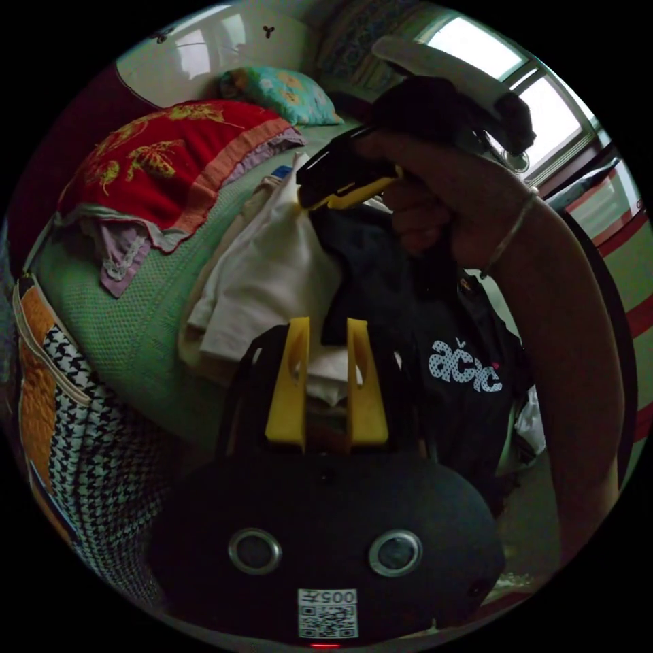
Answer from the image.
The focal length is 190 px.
The spot at (x=298, y=273) is at a depth of 10 inches.
In camera coordinates, the spot at (x=251, y=311) has a depth of 8 inches.
The distance between the camera and the spot at (x=183, y=251) comes out to 11 inches.
Looking at the spot at (x=470, y=439) and the spot at (x=202, y=430), what sits nearer the lens is the spot at (x=202, y=430).
A straight line from the spot at (x=470, y=439) to the spot at (x=251, y=311) would be 25 inches long.
The distance separating the spot at (x=215, y=362) and the spot at (x=183, y=251) is roughly 9 inches.
